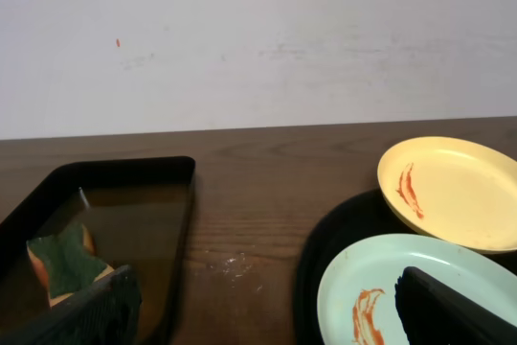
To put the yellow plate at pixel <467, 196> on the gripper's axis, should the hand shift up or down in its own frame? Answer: down
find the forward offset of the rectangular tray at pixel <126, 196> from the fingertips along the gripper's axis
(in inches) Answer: approx. 11.3 inches
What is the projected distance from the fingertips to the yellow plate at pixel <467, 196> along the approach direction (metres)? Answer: approx. 0.245 metres
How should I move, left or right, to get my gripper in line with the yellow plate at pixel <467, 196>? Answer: right
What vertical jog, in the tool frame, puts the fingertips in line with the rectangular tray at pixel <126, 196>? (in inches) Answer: 5.5 inches down
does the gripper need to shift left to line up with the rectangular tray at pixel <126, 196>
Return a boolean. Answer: true
